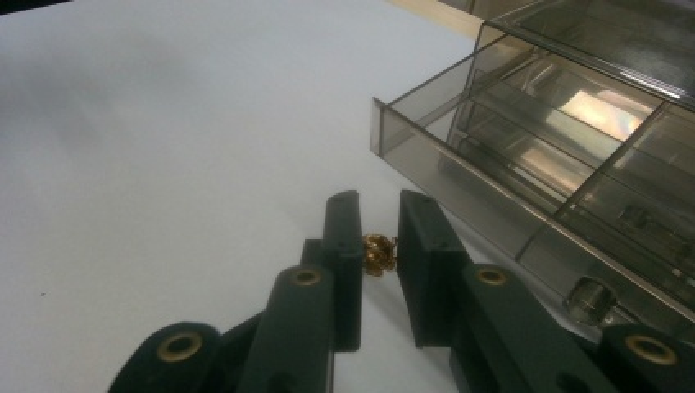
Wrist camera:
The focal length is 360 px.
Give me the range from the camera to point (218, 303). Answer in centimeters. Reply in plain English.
That's 18.9 centimeters.
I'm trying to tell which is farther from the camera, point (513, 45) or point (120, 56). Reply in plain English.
Point (120, 56) is the more distant one.
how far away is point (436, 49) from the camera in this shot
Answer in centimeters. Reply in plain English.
36.3 centimeters, roughly.
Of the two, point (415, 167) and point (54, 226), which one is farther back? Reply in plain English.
Point (54, 226) is farther.
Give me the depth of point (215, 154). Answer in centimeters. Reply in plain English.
Estimated at 26.1 centimeters.
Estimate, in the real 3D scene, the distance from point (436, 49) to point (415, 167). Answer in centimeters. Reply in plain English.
Roughly 26.4 centimeters.
